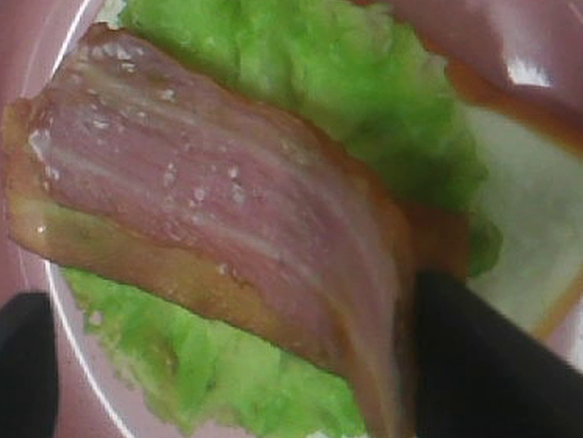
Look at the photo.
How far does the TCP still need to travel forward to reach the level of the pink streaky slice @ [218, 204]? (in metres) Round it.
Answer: 0.06 m
